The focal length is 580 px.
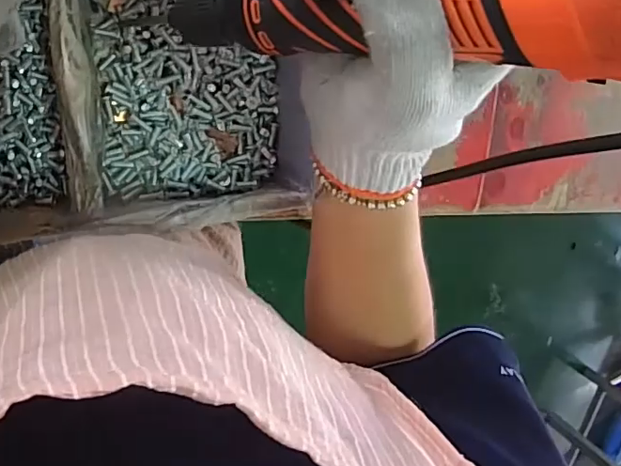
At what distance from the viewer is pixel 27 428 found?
0.590 feet

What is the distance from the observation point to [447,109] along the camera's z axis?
21.0 centimetres

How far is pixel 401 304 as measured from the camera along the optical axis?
0.329 m

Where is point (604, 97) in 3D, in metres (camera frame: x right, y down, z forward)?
(0.366, -0.155, 0.620)

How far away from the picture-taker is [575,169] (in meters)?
0.633

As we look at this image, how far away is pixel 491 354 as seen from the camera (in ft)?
1.146

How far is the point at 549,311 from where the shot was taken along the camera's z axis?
207.8 cm

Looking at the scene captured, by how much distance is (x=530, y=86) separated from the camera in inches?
21.26

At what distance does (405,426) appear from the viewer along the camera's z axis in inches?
9.67

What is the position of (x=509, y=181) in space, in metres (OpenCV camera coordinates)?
(0.207, -0.051, 0.568)

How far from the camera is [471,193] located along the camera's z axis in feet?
1.780
